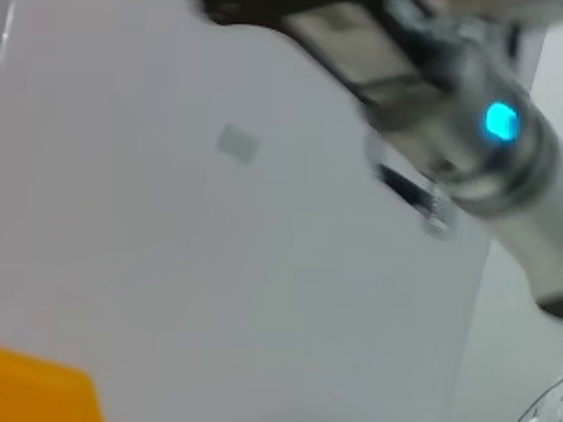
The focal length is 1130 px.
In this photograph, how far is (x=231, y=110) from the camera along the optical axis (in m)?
0.870

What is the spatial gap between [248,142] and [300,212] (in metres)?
0.067

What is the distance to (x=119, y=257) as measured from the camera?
0.879m

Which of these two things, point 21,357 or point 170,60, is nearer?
point 21,357

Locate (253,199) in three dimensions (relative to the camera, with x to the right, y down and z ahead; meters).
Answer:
(-0.021, -0.009, 0.867)

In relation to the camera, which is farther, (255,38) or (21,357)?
(255,38)

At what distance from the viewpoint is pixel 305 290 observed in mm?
860

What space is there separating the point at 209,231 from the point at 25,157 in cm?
15.6

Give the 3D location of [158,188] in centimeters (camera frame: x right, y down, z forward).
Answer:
(-9.4, -1.7, 87.6)

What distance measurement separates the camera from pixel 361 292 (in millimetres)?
854

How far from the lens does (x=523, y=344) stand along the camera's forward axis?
2.564 m

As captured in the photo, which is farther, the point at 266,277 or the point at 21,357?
the point at 266,277

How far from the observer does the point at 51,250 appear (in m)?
0.886

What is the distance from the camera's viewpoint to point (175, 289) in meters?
0.873

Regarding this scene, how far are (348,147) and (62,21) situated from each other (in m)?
0.241

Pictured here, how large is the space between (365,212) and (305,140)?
71 millimetres

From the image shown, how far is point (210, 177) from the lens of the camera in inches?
34.30

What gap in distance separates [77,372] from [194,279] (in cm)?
30.9

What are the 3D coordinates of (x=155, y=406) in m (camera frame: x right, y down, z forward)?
(-0.099, 0.152, 0.873)

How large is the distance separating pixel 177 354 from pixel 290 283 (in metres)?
0.105

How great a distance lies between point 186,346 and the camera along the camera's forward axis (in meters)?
0.871
